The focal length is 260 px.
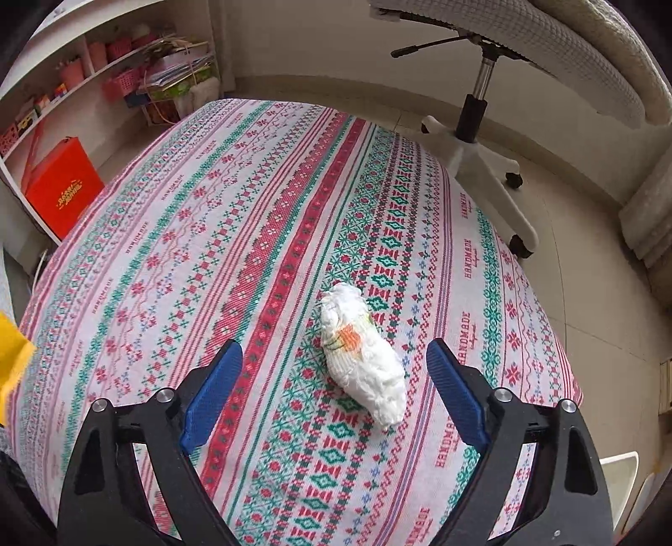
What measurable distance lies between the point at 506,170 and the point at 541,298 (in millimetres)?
406

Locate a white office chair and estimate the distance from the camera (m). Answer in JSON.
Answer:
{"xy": [471, 140], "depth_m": 0.485}

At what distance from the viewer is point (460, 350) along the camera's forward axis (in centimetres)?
16.2

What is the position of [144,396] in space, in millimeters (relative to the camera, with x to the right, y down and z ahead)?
(-142, 90, 137)

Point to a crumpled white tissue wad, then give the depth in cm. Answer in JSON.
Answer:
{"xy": [363, 357], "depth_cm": 13.6}

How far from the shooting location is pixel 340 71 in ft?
2.702

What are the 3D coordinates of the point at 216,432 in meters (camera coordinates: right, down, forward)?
(-0.077, 0.102, 0.133)

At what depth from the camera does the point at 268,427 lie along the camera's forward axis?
0.137 m

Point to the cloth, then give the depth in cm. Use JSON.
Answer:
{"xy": [252, 235], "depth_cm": 20.6}

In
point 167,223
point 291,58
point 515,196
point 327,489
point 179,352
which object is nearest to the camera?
point 327,489

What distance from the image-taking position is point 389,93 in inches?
33.36

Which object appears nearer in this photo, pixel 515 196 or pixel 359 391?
pixel 359 391

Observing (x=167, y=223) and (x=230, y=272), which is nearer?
(x=230, y=272)

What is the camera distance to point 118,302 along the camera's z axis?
0.560ft

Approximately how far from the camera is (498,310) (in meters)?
0.177

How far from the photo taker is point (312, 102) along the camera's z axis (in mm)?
881

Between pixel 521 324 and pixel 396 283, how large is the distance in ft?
0.393

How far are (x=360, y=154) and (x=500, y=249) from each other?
17.9 cm

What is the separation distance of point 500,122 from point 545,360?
3.365 ft

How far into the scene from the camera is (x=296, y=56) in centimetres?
79.6
